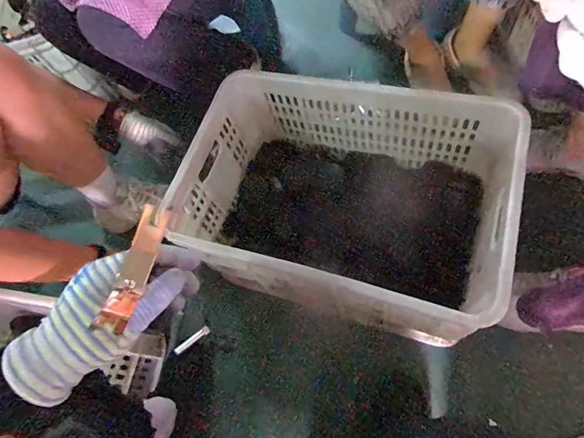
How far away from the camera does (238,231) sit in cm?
84.6

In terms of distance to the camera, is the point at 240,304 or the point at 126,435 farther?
the point at 240,304

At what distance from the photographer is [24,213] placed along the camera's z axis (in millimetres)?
851

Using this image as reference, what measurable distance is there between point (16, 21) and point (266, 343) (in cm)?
127.7

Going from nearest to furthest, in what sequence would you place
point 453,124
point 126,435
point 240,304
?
point 126,435
point 453,124
point 240,304

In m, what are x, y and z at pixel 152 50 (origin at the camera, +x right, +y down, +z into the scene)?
(-0.302, -0.365, 0.820)

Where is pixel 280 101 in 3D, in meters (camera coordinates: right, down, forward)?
(-0.022, -0.237, 0.762)

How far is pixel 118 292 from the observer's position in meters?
0.296

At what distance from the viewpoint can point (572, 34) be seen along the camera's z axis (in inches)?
13.80

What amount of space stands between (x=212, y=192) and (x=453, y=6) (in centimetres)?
72.1

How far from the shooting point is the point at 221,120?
0.738 meters

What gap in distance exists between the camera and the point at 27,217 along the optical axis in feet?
2.834

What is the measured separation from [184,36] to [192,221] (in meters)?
0.454

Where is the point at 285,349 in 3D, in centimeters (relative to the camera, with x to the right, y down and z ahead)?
(-1.3, 26.0, 77.1)

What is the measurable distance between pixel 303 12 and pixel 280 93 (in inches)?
20.40

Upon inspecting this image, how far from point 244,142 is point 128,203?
317mm

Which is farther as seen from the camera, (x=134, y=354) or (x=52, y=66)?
(x=52, y=66)

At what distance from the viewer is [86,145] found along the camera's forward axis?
0.871m

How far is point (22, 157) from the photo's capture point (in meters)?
0.747

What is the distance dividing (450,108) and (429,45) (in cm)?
41.0

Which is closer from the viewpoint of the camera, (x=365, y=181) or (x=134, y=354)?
(x=134, y=354)

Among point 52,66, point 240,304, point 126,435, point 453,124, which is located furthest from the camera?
point 52,66

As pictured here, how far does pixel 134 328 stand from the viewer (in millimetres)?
304
